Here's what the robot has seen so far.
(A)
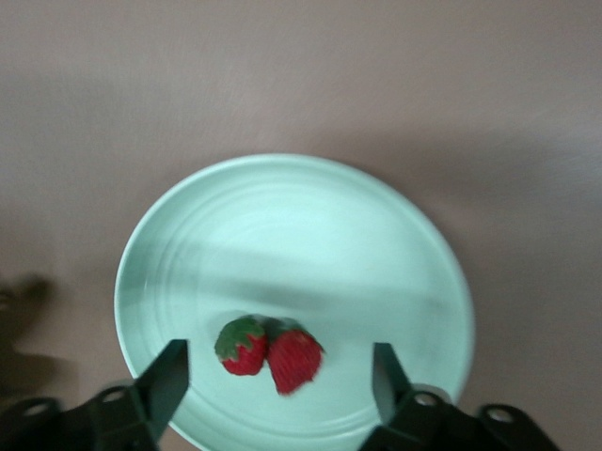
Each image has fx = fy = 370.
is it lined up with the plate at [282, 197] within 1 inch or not no
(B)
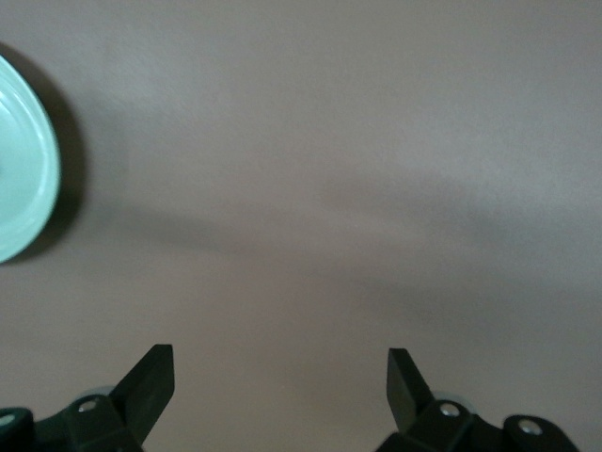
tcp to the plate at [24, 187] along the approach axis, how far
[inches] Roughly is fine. ~6 inches
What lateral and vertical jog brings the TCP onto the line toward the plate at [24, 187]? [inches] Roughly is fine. left by 9 inches, then up by 3 inches
